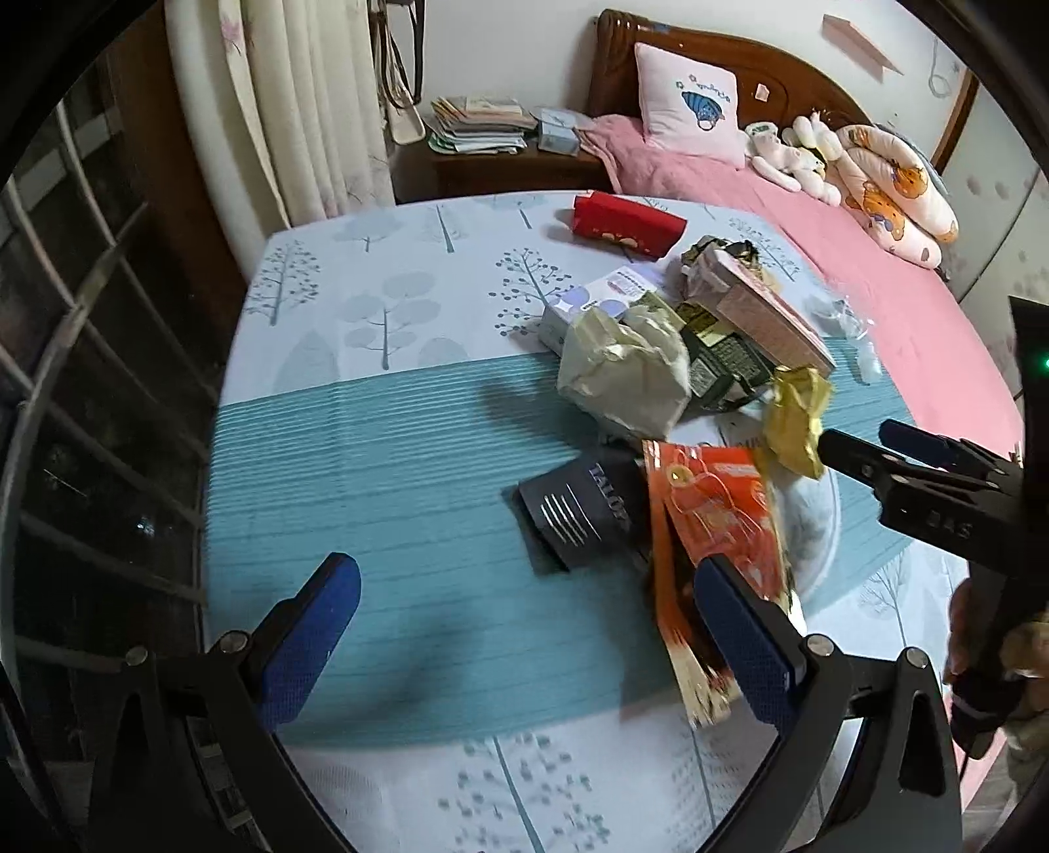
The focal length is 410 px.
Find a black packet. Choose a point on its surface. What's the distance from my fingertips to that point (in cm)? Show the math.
Where the fingertips would meet: pixel (521, 548), depth ≈ 13.1 cm
Black packet: pixel (577, 506), depth ≈ 21.7 cm
Forward = object depth - fingertip depth = 21.7 - 13.1 = 8.6 cm
Right of the fingertips ≈ 3.1 cm
Down from the fingertips ≈ 0.0 cm
Total distance = √(forward² + right² + down²) = √(8.6² + 3.1² + 0.0²) = 9.1 cm
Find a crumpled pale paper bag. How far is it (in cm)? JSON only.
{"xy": [623, 374], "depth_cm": 19.6}
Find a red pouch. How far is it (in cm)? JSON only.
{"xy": [623, 220], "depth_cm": 31.5}
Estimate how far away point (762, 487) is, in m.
0.230
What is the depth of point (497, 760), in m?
0.158
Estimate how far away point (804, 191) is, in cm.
94.4
